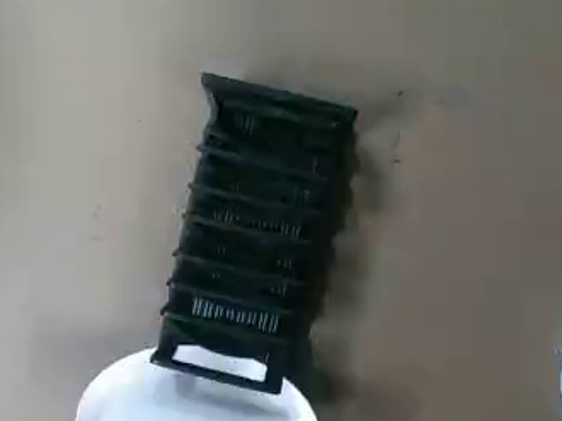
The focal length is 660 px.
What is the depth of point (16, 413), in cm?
60.0
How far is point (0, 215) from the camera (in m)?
0.58
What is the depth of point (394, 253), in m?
0.57
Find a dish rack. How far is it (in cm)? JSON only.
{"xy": [268, 200], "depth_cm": 53.9}
